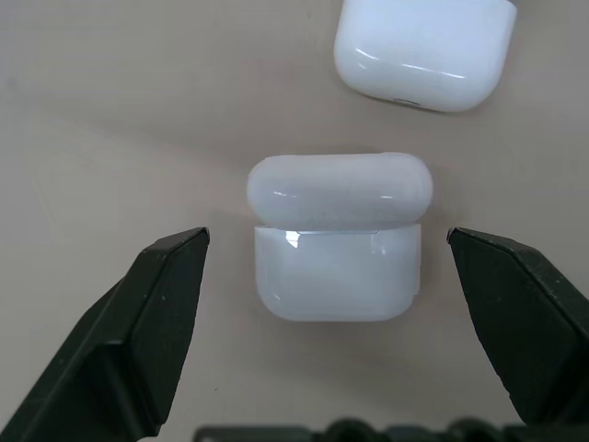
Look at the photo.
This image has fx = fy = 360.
the camera and the white case at column 337, row 238 less than 0.2 m apart? Format: JSON
=> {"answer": true}
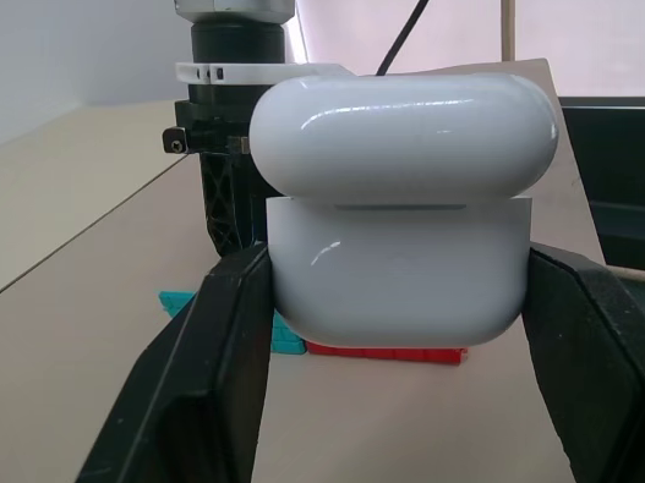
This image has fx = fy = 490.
the camera and the spot at column 151, row 313 less than 0.1 m apart? Format: JSON
=> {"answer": false}
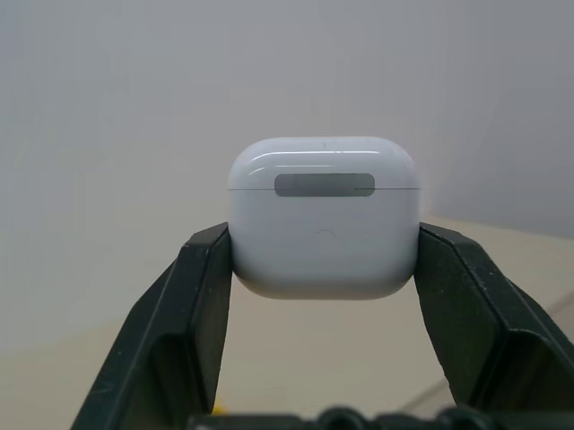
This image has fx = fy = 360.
the camera and the white case at column 323, row 218 less than 0.05 m apart? Format: JSON
=> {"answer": false}
